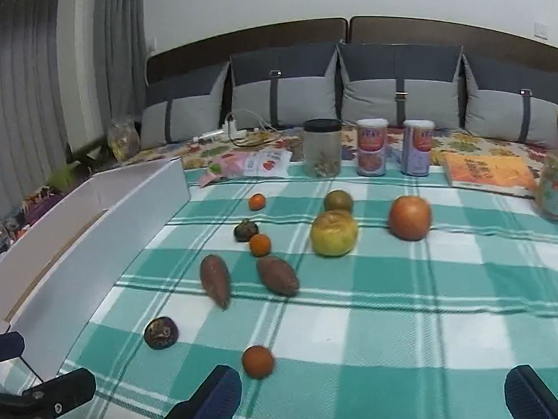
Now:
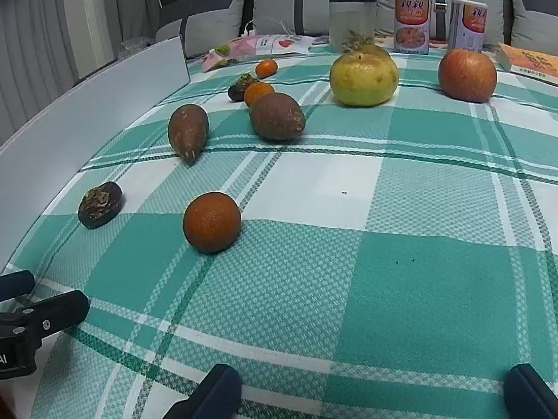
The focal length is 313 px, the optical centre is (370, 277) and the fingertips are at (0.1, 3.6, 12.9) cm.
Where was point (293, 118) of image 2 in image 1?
[292, 283]
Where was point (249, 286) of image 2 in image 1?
[284, 396]
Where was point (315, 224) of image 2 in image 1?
[314, 361]
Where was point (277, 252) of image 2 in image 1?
[296, 378]
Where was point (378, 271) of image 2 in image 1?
[349, 387]
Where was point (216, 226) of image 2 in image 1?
[263, 367]
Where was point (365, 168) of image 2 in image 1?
[339, 319]
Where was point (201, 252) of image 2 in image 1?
[253, 378]
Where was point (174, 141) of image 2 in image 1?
[209, 289]
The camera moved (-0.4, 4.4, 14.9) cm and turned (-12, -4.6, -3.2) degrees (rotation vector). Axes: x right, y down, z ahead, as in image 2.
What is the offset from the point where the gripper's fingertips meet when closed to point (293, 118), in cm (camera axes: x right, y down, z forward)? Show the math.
Match in image 1: (292, 283)
Lens distortion: too large to triangulate
Estimated depth ≈ 20.1 cm
Right of the camera ≈ -5.6 cm
Down from the camera ≈ -11.5 cm
Offset = (right, down, depth) - fingertips = (-5.6, -11.5, 20.1) - (0.1, 3.6, 12.9) = (-5.7, -15.1, 7.2) cm
If I closed now, would that point be between the fingertips? no
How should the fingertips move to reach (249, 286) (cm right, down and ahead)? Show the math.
Match in image 1: (284, 396)
Lens distortion: too large to triangulate
Estimated depth ≈ 13.6 cm
Right of the camera ≈ -5.6 cm
Down from the camera ≈ 0.4 cm
Offset = (right, down, depth) - fingertips = (-5.6, 0.4, 13.6) - (0.1, 3.6, 12.9) = (-5.7, -3.2, 0.7) cm
If I closed now, would that point be between the fingertips? no
